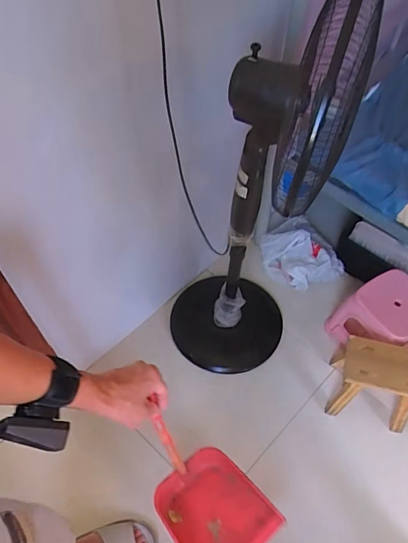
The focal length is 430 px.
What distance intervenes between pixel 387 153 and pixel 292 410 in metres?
0.843

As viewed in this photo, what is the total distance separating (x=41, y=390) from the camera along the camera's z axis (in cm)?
44.0

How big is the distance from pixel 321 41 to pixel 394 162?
23.69 inches

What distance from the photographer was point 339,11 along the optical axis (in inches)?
29.18

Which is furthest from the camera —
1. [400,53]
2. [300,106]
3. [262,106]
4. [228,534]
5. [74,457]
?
[400,53]

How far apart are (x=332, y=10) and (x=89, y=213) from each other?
74.9 centimetres

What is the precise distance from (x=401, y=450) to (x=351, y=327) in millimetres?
409

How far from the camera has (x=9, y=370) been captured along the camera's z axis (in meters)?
0.406

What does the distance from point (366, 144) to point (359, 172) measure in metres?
0.091

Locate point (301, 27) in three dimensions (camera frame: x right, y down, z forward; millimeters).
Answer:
(242, -596, 1110)

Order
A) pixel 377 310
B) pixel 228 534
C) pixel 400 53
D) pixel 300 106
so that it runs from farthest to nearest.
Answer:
pixel 400 53
pixel 377 310
pixel 228 534
pixel 300 106

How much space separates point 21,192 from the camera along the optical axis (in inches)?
42.73

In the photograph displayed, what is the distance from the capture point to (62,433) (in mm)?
453

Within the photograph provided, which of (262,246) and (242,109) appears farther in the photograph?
(262,246)

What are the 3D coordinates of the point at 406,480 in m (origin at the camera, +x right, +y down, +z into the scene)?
(0.607, 0.628, 1.226)

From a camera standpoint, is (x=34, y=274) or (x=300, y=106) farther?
(x=34, y=274)

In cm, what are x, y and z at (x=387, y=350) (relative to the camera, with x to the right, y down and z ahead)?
(54.2, 23.5, 124.3)

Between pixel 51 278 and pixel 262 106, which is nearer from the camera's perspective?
pixel 262 106

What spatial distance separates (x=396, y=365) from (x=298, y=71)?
83.5cm

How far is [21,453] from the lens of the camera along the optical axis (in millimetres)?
1196

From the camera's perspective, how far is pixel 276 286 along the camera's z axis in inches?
71.11

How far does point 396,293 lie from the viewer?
1376 millimetres

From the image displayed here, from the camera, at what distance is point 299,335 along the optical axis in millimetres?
1622
